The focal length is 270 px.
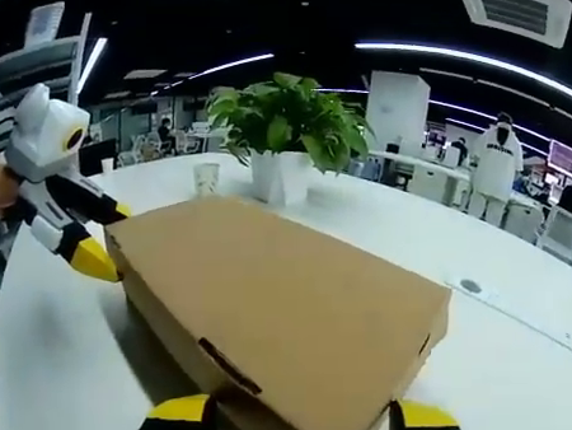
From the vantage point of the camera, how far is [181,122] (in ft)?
21.058

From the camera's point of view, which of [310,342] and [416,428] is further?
[310,342]

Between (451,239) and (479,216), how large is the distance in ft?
7.507

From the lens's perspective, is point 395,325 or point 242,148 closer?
point 395,325

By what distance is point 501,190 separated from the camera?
197.6 centimetres

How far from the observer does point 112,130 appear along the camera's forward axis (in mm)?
5616

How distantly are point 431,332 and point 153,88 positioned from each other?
25.139 feet

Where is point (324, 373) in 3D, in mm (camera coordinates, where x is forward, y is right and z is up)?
(89, 15, -60)

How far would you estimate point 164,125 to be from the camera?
6.057 metres

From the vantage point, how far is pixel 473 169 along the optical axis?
222.2 centimetres

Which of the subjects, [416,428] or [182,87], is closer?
[416,428]

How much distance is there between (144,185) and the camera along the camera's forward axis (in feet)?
2.718

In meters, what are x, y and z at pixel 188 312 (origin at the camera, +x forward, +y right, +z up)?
(0.118, -0.048, -0.045)

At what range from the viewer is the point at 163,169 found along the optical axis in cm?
110.3

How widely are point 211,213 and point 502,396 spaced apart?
330 mm

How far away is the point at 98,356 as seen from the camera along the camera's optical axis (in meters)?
0.181

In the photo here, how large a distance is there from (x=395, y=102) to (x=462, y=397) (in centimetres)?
578.8
